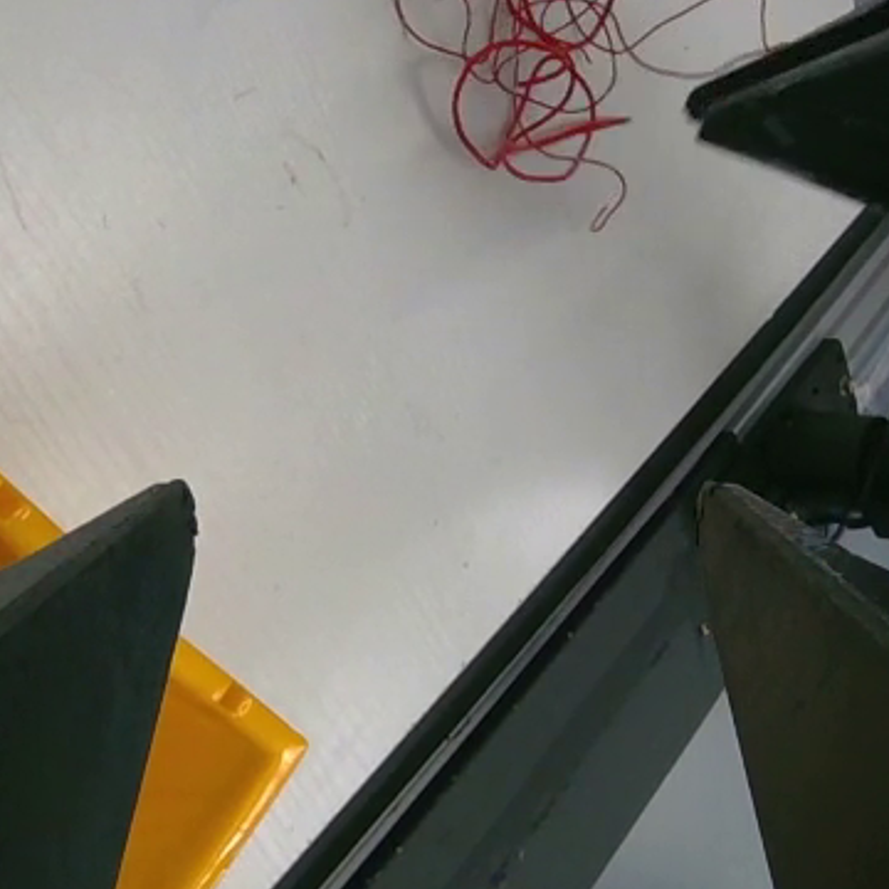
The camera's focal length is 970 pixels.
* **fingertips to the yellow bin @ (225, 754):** 174 millimeters.
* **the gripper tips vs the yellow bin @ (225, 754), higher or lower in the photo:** Higher.
